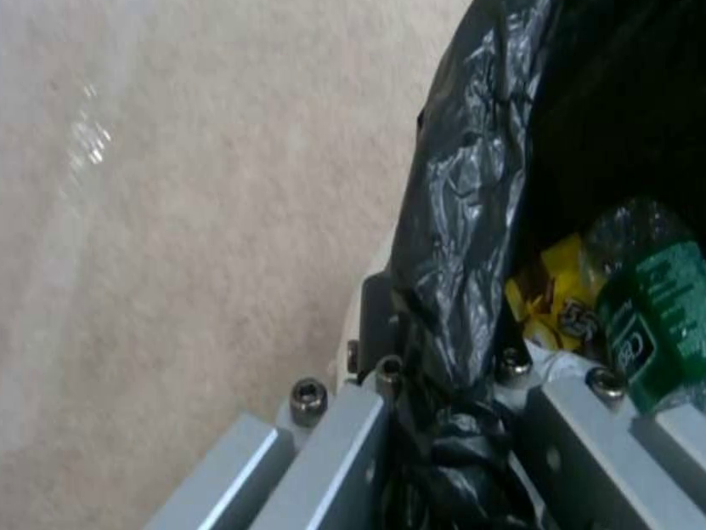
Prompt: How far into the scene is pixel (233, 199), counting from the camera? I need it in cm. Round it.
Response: 46 centimeters

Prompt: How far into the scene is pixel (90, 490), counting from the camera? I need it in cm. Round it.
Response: 37 centimeters

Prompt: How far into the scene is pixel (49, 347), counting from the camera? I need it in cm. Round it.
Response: 41 centimeters

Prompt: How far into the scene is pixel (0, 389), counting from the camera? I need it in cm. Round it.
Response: 40 centimeters

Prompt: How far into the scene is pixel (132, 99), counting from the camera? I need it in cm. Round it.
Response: 50 centimeters

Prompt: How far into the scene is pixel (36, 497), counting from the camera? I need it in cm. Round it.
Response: 37 centimeters

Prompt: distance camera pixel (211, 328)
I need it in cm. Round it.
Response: 42 centimeters

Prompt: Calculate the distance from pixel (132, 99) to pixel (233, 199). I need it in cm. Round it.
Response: 16 centimeters

